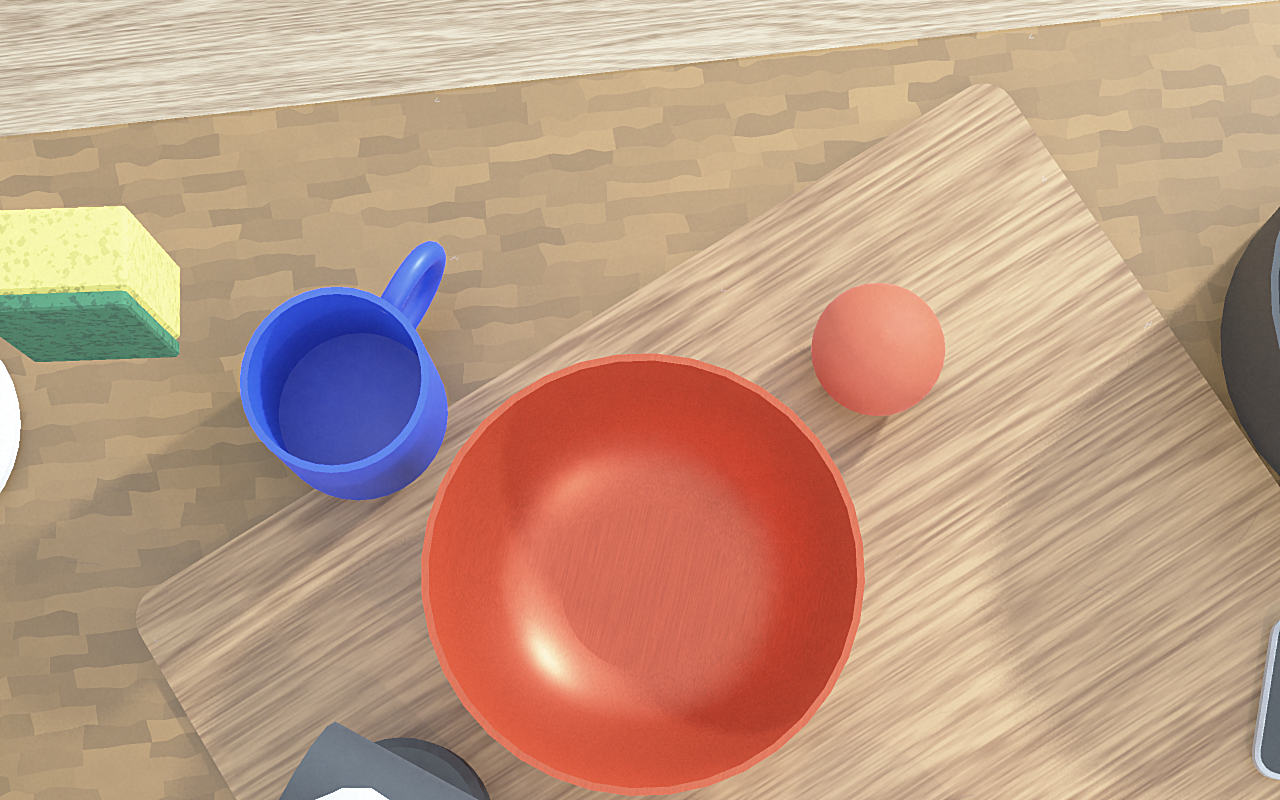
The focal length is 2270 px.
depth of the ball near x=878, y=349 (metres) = 0.94
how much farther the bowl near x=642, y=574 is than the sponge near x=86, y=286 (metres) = 0.19
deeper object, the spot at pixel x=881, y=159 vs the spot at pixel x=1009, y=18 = spot at pixel x=1009, y=18
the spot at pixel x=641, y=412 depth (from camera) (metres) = 0.96
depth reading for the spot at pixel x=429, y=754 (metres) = 0.93
